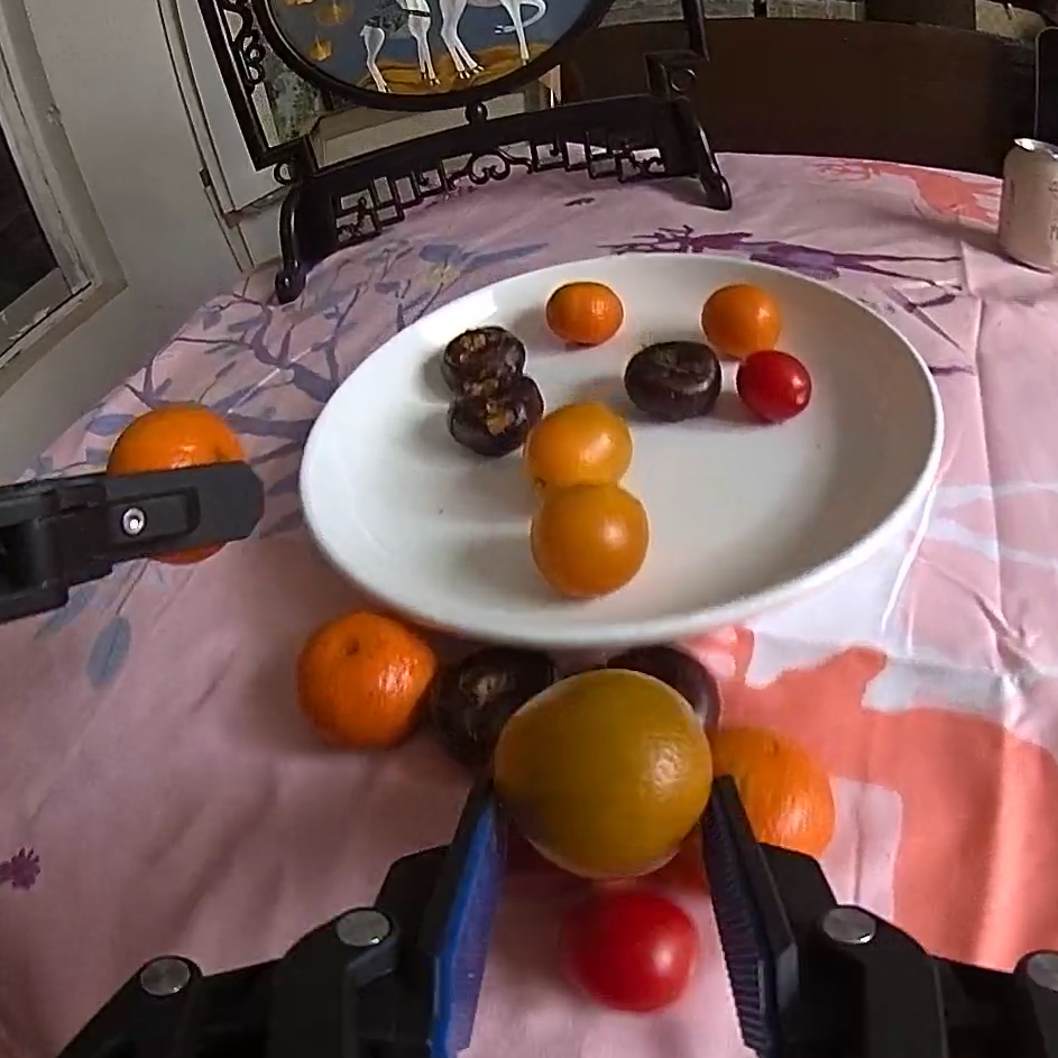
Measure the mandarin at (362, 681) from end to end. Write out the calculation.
Physical size ≈ 4.1 cm
Edge pixels: (345, 748), (381, 614)
Size in pixels = √((381 - 345)² + (748 - 614)²) = 139 px
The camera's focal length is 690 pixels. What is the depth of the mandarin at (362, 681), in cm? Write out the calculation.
Depth = focal length · physical size / size in pixels = 690 · 4.1 / 139 = 20.4 cm
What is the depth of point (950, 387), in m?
0.280
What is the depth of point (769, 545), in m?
0.229
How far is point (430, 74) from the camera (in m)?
0.424
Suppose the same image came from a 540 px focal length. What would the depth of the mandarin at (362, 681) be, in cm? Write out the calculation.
Depth = focal length · physical size / size in pixels = 540 · 4.1 / 139 = 15.9 cm
